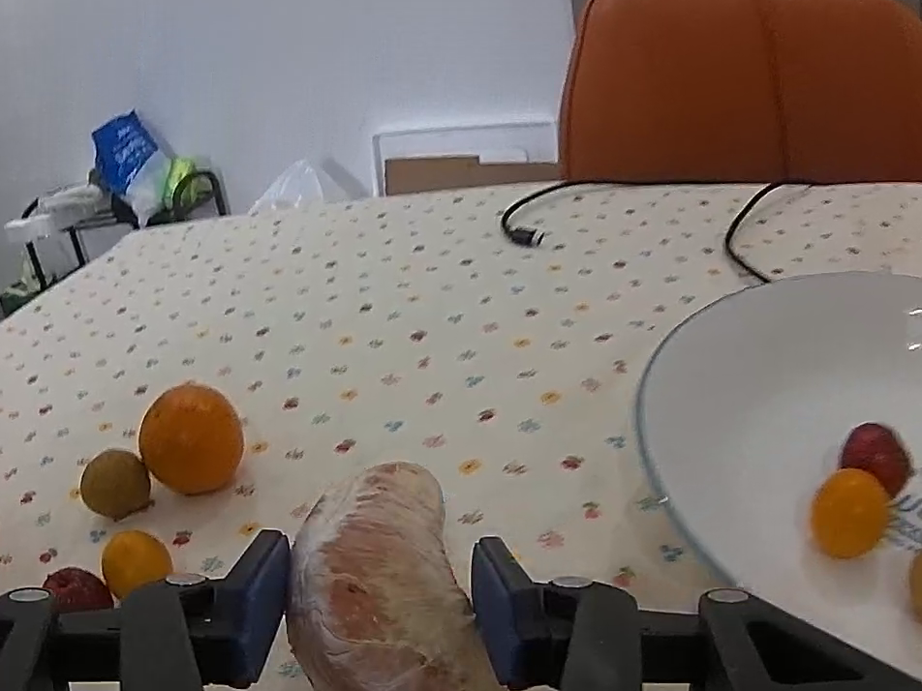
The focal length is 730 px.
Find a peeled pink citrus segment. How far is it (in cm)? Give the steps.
Position in the image: (374, 559)
Edges: (299, 663), (466, 596)
Apparent size = sqrt((466 - 299)^2 + (663 - 596)^2) = 180 px
True size ≈ 3.1 cm
Distance from the camera = focal length * true size / apparent size = 730 * 3.1 / 180 = 12.6 cm
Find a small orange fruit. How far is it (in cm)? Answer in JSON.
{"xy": [137, 561], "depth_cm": 21.2}
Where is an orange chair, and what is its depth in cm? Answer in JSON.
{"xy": [782, 95], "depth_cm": 57.5}
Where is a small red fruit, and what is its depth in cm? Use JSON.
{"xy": [76, 590], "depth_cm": 20.3}
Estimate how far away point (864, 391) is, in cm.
22.9
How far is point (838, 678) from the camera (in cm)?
6.6
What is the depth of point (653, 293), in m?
0.343
